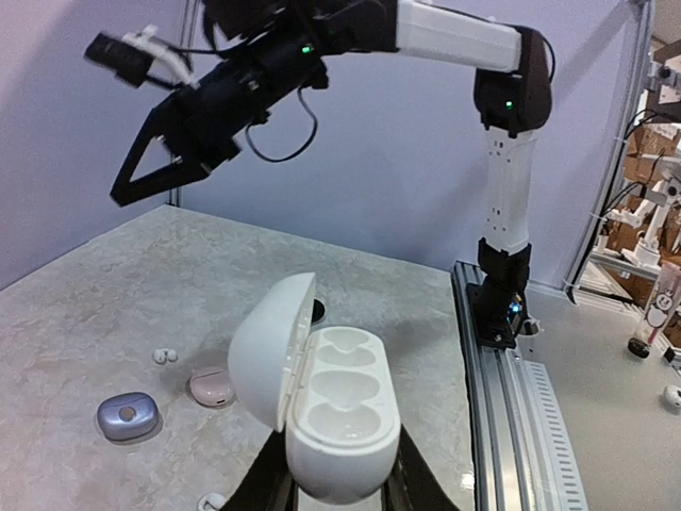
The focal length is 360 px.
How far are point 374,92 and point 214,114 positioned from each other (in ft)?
1.792

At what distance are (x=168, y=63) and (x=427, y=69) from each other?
585mm

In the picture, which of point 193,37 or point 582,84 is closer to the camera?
point 582,84

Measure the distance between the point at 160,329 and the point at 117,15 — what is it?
0.595m

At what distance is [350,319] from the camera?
0.537 meters

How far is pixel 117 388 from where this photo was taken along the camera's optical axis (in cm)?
32.7

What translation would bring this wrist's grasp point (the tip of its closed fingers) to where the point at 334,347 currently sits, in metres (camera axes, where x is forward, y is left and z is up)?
(-0.003, 0.001, 0.028)

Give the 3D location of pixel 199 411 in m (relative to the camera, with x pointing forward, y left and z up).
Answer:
(0.333, 0.143, -0.167)

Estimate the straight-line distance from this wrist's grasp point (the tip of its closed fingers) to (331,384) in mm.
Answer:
29

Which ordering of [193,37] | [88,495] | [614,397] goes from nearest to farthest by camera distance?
1. [88,495]
2. [614,397]
3. [193,37]

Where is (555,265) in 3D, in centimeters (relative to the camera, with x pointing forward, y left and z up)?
(75.0, -51.6, -3.6)

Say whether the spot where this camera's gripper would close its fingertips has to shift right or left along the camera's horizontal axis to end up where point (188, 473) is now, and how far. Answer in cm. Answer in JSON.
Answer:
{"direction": "left", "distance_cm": 13.3}

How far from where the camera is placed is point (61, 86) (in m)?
0.453

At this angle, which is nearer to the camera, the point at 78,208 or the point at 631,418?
the point at 631,418

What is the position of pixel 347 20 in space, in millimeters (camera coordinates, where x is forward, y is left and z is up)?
(249, -8, 182)

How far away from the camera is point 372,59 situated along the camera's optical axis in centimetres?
68.0

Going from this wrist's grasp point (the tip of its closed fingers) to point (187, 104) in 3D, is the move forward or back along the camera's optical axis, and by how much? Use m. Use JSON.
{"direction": "forward", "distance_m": 0.135}

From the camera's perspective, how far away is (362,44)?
26.6 centimetres

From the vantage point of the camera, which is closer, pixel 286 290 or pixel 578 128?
pixel 286 290

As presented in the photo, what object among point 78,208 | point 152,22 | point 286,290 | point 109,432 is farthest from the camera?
point 152,22

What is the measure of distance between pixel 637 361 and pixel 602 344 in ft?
0.292

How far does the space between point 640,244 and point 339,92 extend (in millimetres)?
1208

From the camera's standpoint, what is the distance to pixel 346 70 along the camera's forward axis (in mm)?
702

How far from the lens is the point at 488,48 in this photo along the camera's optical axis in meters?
0.333

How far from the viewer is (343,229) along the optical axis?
0.839m

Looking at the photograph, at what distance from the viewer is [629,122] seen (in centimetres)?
57.6

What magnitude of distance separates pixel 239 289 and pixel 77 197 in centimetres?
38.1
